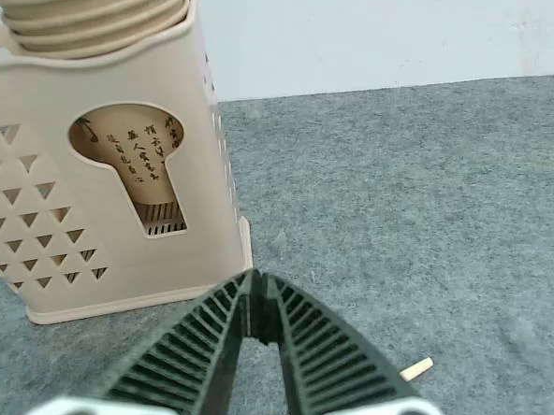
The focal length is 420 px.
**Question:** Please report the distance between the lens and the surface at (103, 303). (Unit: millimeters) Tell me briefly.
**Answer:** The surface at (103, 303) is at a depth of 258 millimeters.

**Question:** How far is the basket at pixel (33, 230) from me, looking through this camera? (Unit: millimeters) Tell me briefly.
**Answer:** The basket at pixel (33, 230) has a depth from the camera of 214 millimeters.

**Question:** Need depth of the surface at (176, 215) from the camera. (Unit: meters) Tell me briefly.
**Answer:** In camera coordinates, the surface at (176, 215) has a depth of 0.224 meters.

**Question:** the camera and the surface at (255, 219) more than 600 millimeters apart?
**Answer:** Nope.

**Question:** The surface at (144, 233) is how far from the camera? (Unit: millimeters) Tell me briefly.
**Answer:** From the lens, the surface at (144, 233) is about 225 millimeters away.

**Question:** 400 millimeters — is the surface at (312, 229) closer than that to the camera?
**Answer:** Yep.

